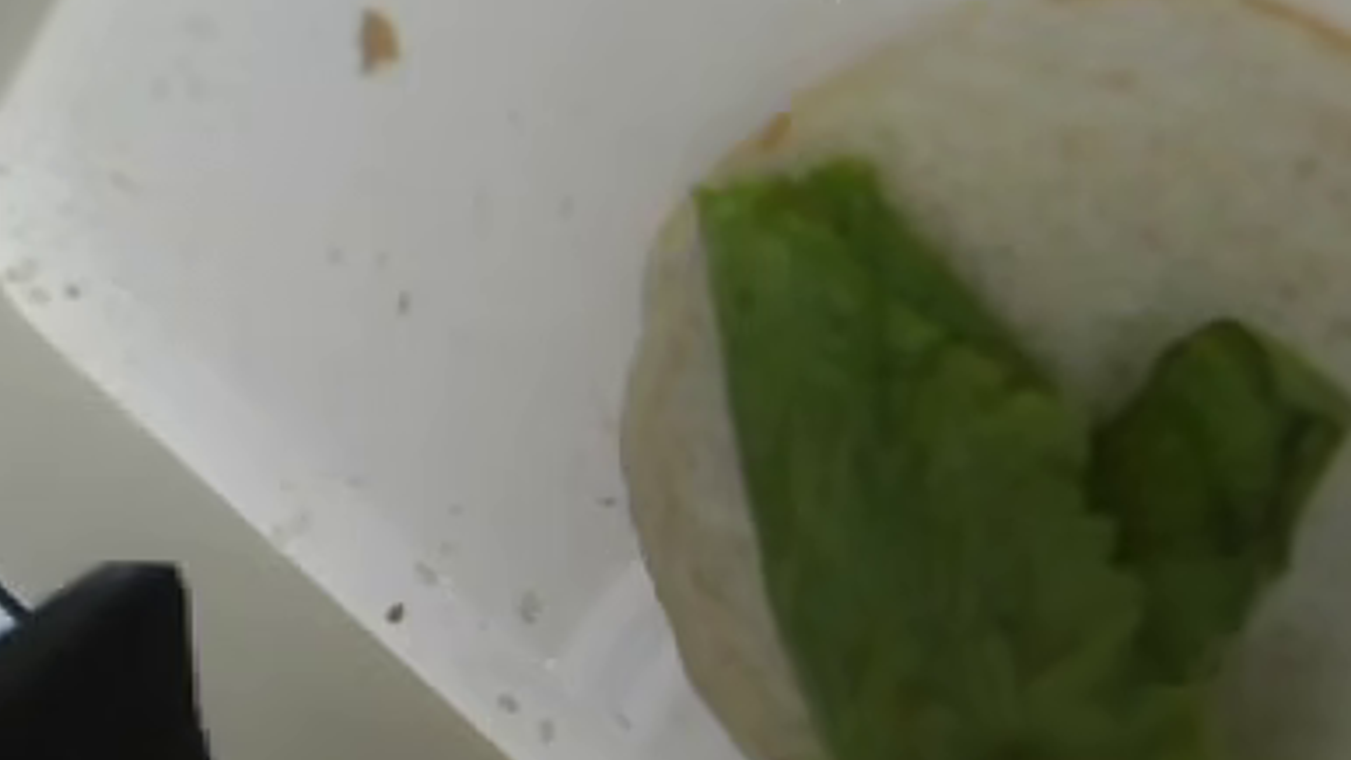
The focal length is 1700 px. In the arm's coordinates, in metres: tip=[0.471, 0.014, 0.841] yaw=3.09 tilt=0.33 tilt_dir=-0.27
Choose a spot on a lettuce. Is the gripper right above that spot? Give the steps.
Lettuce: pixel (967, 600)
Spot straight below the gripper: (881, 557)
Error right in the picture ≈ 0.007 m
Error up in the picture ≈ -0.003 m
Picture right, in the arm's axes = (cos(yaw), sin(yaw)) = (cos(3.09), sin(3.09)) = (-0.999, 0.052)
Picture up, in the arm's axes = (-sin(yaw), cos(yaw)) = (-0.052, -0.999)
Move = error right · picture right + error up · picture up = 0.007 · (-0.999, 0.052) + (-0.003) · (-0.052, -0.999) = (-0.007, 0.003) m
Target = tip + move = (0.471, 0.014) + (-0.007, 0.003) = (0.464, 0.017) m
Distance to move = √((-0.007)² + 0.003²) = 0.008 m
Lined up (within 0.02 m)? 0.008 < 0.02, so yes
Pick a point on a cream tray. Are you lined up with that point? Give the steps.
Cream tray: pixel (372, 313)
Spot straight below the gripper: (881, 557)
Error right in the picture ≈ -0.071 m
Error up in the picture ≈ -0.002 m
Picture right, in the arm's axes = (cos(yaw), sin(yaw)) = (cos(3.09), sin(3.09)) = (-0.999, 0.052)
Picture up, in the arm's axes = (-sin(yaw), cos(yaw)) = (-0.052, -0.999)
Move = error right · picture right + error up · picture up = -0.071 · (-0.999, 0.052) + (-0.002) · (-0.052, -0.999) = (0.071, -0.002) m
Target = tip + move = (0.471, 0.014) + (0.071, -0.002) = (0.542, 0.012) m
Distance to move = √(0.071² + (-0.002)²) = 0.071 m
Lined up (within 0.02 m)? 0.071 ≥ 0.02, so no
